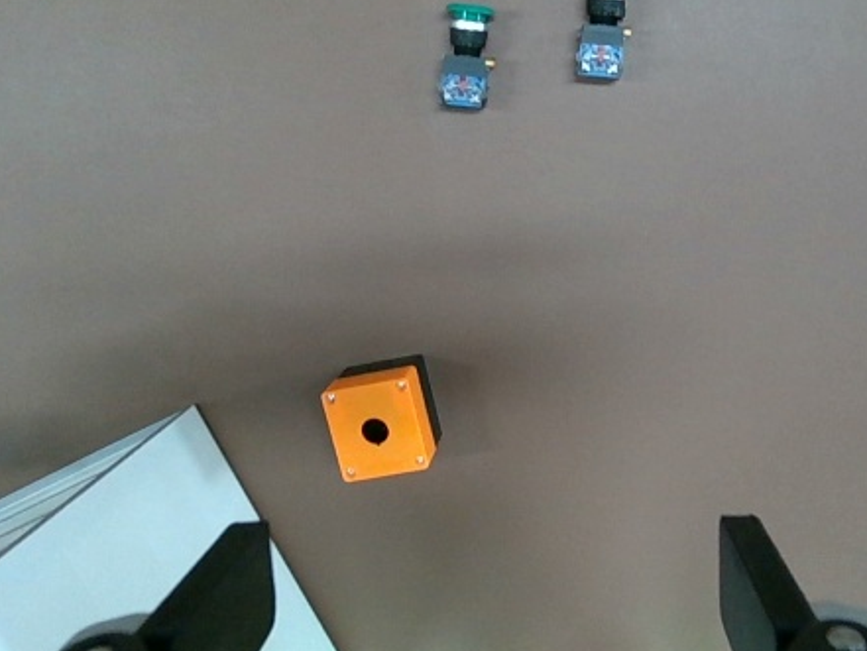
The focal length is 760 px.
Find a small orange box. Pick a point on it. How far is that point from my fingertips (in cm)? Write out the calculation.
Where the fingertips would meet: pixel (496, 531), depth ≈ 16.4 cm
Small orange box: pixel (378, 408), depth ≈ 60.0 cm
Ahead = object depth − fingertip depth = 60.0 − 16.4 = 43.6 cm
Right of the fingertips ≈ -12.2 cm
Down from the fingertips ≈ 6.1 cm
Distance = √(ahead² + right² + down²) = √(43.6² + (-12.2)² + 6.1²) = 45.7 cm
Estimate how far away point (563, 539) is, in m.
0.68
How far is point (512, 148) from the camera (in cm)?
62.0
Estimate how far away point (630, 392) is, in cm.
65.4
